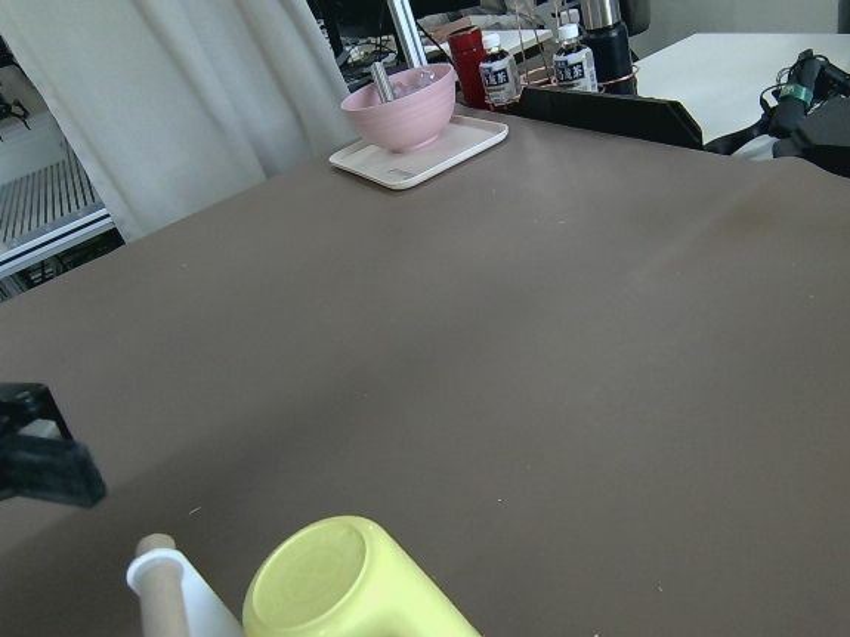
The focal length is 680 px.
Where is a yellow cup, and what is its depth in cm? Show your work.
Position in the image: (340, 597)
Endpoints: (244, 625), (444, 595)
Size in the image = sqrt((444 - 244)^2 + (625 - 595)^2) = 202 px
Real size: about 6.7 cm
Depth = focal length * real size / size in the image = 680 * 6.7 / 202 = 22.6 cm
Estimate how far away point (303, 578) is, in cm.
22.6
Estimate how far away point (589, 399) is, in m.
0.515
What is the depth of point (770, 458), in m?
0.421
